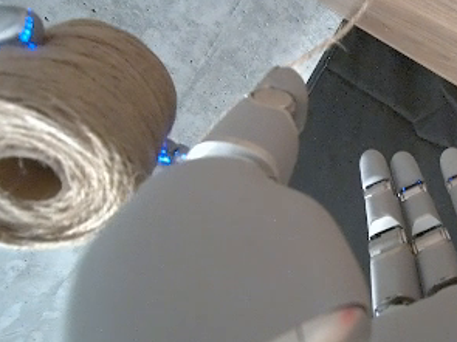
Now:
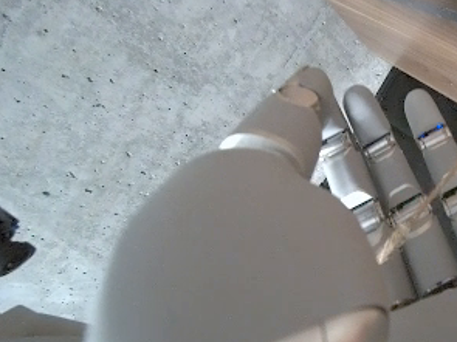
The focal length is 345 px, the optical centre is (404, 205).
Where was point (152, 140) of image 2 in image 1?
hidden
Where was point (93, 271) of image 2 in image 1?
hidden
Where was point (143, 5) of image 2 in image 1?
out of view
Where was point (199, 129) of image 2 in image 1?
hidden
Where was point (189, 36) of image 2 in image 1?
out of view
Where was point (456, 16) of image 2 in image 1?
out of view
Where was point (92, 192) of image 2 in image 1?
hidden
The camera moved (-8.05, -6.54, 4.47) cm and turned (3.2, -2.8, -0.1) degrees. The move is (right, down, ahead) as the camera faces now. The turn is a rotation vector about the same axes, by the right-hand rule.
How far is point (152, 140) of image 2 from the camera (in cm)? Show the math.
In image 1: hidden, so can't triangulate
Estimated depth: about 68.0 cm
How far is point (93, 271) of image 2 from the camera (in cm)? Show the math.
In image 1: hidden, so can't triangulate
Estimated depth: about 73.7 cm
